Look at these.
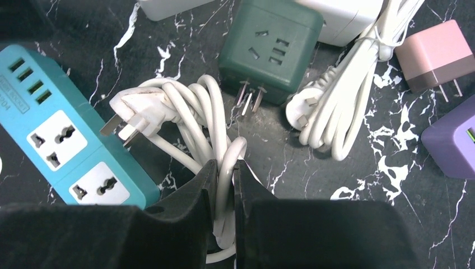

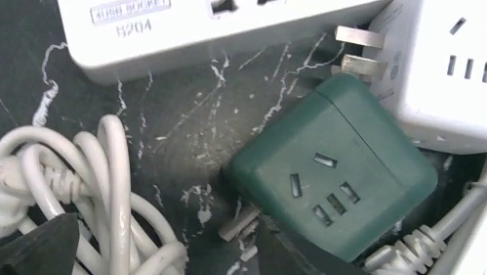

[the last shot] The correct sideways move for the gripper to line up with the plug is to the right.
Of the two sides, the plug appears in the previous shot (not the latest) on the right.
